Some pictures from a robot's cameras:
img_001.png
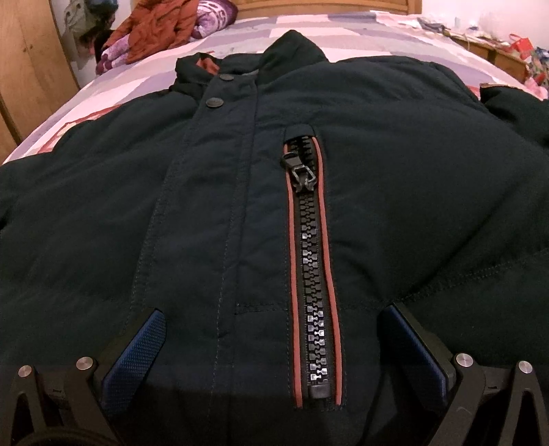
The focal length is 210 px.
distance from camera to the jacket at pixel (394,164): 115 mm
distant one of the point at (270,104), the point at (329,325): the point at (270,104)
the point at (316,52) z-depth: 204 mm
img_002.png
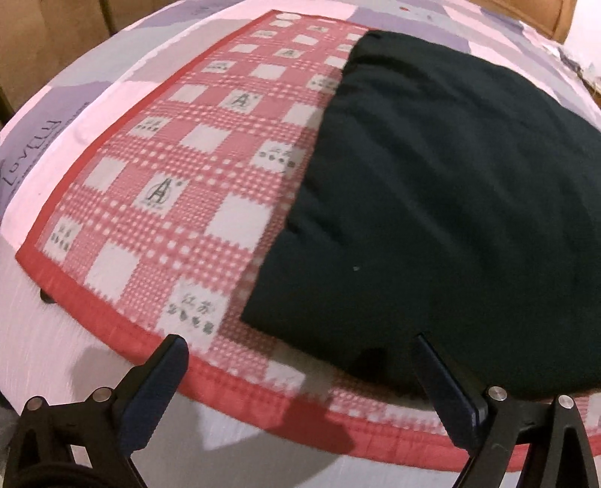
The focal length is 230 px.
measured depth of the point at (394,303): 112 mm
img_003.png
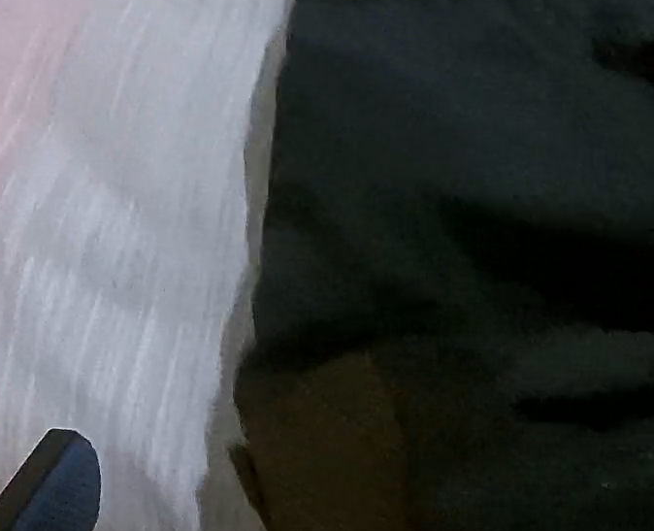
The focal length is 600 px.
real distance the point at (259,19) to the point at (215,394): 79 mm
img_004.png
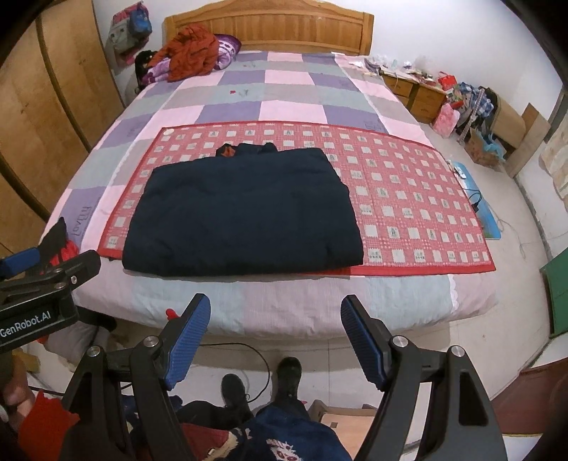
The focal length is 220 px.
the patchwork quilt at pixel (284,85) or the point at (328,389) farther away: the patchwork quilt at pixel (284,85)
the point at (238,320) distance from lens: 524 mm
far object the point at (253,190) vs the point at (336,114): the point at (336,114)
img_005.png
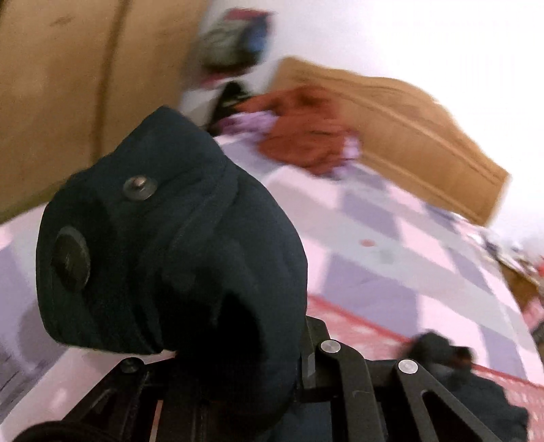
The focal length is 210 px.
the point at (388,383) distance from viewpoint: 54 mm
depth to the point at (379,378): 57 mm
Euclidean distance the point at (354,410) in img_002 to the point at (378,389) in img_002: 20 mm
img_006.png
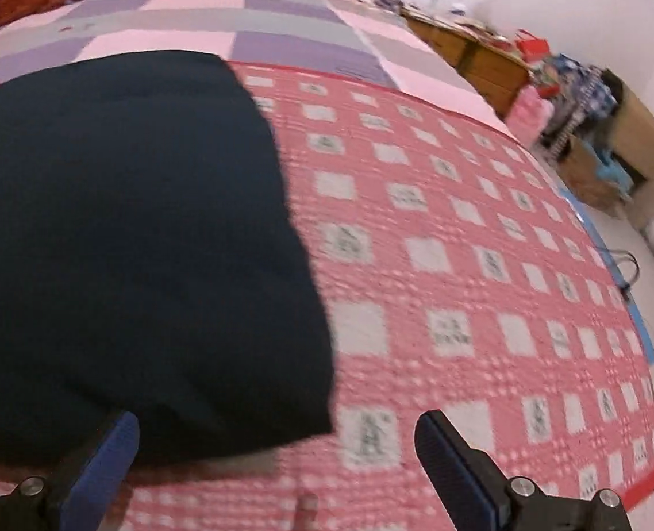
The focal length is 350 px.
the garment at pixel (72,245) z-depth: 133 mm
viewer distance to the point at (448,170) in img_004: 837 mm
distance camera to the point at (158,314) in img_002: 130 mm
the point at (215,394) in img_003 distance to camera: 102 mm
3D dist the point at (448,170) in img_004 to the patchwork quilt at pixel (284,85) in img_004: 1103 mm
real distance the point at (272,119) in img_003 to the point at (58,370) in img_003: 63 mm
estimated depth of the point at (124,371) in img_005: 51 mm
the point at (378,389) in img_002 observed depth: 123 mm
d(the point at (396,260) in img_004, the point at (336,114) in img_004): 823 mm
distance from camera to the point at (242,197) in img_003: 113 mm
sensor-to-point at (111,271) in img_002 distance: 136 mm
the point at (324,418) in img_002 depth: 114 mm
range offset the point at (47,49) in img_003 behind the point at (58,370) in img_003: 23 mm
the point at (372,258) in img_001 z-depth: 104 mm
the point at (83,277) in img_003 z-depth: 107 mm
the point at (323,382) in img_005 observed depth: 60 mm
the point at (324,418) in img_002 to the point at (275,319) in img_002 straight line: 70 mm
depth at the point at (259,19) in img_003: 126 mm
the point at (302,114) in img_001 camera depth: 156 mm
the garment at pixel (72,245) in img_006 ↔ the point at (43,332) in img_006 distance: 43 mm
